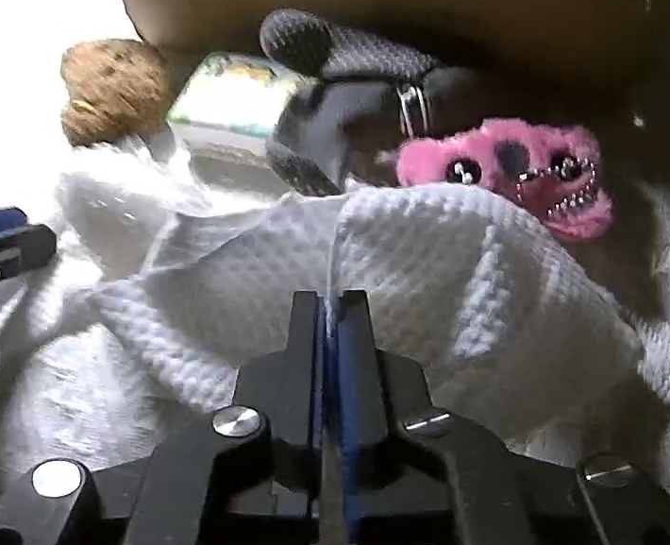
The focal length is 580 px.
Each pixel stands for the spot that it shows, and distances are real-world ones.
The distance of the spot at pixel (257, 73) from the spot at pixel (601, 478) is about 21.1cm.
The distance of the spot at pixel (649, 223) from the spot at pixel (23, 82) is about 33.6cm.
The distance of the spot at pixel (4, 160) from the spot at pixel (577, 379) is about 28.0cm.
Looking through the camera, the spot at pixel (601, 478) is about 7.1cm away.
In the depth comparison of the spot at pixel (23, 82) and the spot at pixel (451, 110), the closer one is the spot at pixel (451, 110).
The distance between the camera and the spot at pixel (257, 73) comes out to 23.5cm.
